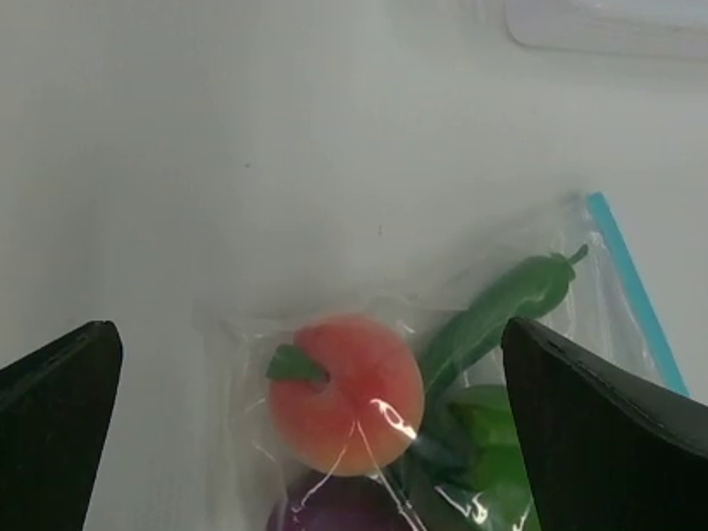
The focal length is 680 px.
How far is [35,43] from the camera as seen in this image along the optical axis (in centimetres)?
36.2

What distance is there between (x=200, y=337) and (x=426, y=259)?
5.39 inches

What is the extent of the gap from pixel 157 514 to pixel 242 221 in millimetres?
159

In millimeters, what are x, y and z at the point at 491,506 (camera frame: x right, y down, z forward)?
(63, 110, 315)

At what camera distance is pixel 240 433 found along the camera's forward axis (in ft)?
1.154

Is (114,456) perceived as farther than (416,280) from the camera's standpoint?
No

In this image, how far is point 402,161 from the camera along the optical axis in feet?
1.330

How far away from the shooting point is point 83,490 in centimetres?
12.5

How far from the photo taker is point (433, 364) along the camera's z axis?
0.360m

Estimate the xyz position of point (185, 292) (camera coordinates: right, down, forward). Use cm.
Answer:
(-9.1, 1.4, 35.8)

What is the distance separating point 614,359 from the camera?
41.7 centimetres

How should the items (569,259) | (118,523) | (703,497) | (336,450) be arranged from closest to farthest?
1. (703,497)
2. (336,450)
3. (118,523)
4. (569,259)

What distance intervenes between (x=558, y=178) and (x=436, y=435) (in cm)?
19.2

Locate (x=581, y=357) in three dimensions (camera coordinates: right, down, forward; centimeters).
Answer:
(4.0, 1.6, 12.2)

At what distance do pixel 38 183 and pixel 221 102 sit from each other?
11.1 cm

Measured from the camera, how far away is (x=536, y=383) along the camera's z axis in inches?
5.23

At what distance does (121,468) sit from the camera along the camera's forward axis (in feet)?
1.093

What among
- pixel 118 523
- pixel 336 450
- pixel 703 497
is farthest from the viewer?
pixel 118 523

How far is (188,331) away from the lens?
0.354m

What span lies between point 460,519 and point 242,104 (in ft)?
0.820

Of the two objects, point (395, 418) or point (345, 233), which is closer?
point (395, 418)
